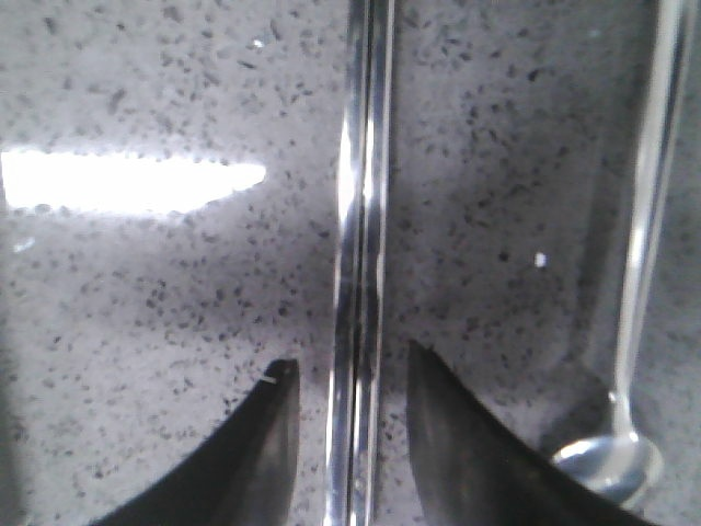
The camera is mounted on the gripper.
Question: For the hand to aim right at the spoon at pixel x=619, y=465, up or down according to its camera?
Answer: Down.

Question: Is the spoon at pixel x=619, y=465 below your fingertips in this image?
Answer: Yes.

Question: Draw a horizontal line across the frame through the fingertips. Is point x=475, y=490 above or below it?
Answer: Below.

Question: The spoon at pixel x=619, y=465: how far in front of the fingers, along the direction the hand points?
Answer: 25 millimeters.

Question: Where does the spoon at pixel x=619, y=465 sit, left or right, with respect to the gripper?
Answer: Right.

